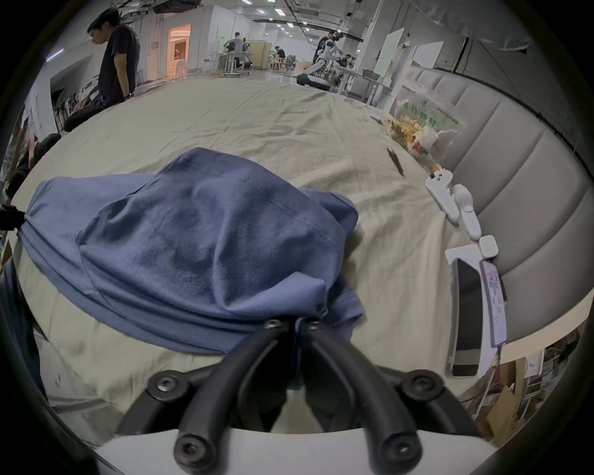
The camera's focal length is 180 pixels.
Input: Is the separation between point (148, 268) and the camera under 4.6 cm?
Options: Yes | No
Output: No
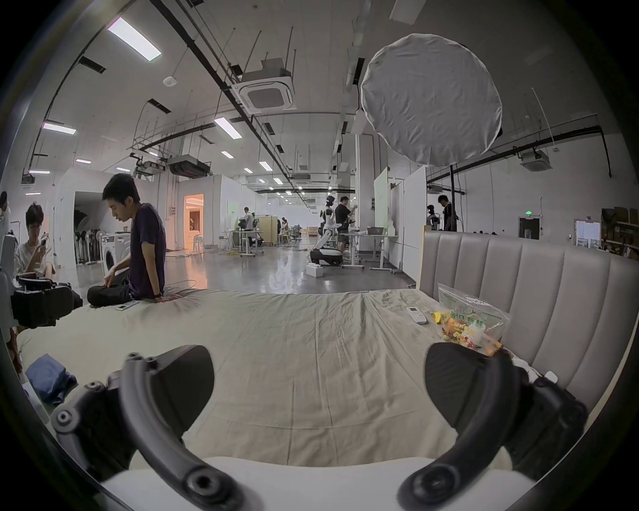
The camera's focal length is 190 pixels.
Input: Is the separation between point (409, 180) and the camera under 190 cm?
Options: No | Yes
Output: No
